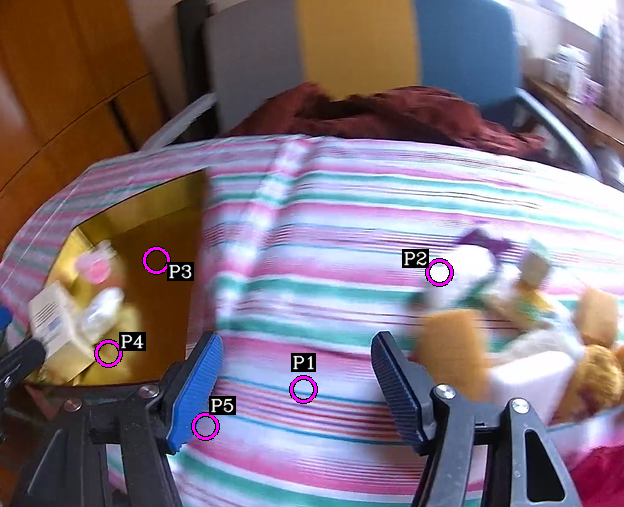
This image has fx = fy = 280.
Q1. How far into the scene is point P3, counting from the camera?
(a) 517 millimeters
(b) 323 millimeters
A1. b

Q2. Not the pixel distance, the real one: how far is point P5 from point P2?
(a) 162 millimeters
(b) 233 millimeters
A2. b

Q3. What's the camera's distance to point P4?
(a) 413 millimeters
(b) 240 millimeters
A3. b

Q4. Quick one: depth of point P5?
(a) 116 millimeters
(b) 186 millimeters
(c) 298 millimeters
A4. b

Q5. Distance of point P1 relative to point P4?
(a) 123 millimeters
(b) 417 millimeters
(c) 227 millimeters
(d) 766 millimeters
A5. c

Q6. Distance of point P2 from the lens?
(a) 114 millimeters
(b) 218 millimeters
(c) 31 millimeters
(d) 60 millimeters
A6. b

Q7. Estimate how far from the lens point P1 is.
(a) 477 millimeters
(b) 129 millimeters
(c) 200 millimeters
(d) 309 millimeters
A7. c

